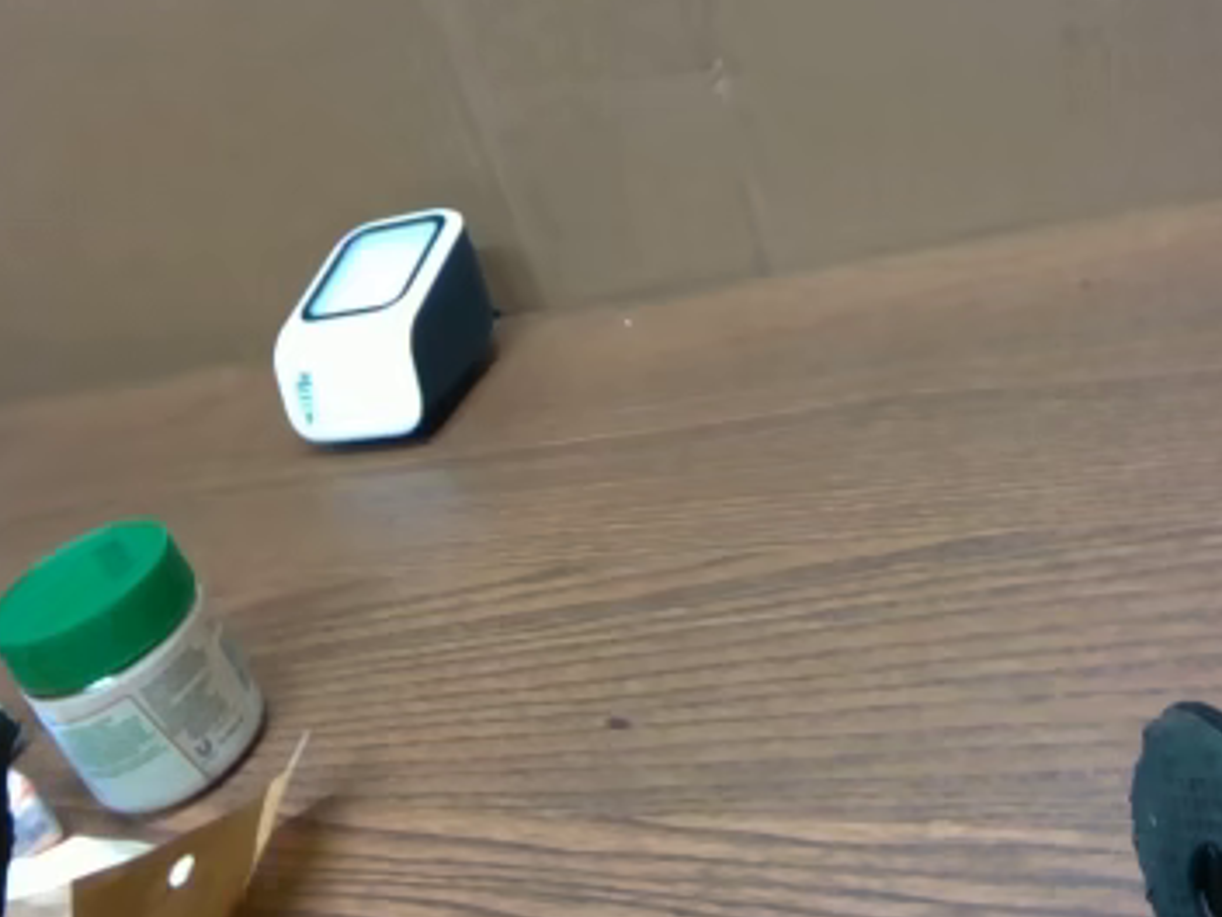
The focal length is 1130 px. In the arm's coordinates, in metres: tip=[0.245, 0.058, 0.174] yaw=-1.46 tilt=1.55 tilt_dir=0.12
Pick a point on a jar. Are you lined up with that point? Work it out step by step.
Jar: at (112, 644)
Where the gripper would land if lowered vertically: below the image
Offset right in the image ≈ -0.207 m
Offset up in the image ≈ 0.217 m
Image right, in the arm's axes = (cos(yaw), sin(yaw)) = (cos(-1.46), sin(-1.46)) = (0.111, -0.994)
Image up, in the arm's axes = (-sin(yaw), cos(yaw)) = (0.994, 0.111)
Move = offset right × image right + offset up × image up = -0.207 × (0.111, -0.994) + 0.217 × (0.994, 0.111) = (0.193, 0.230) m
Goal = tip + move = (0.245, 0.058) + (0.193, 0.230) = (0.438, 0.288) m
Length of the move = √(0.193² + 0.230²) = 0.300 m
Lined up (within 0.02 m)? 0.300 ≥ 0.02, so no
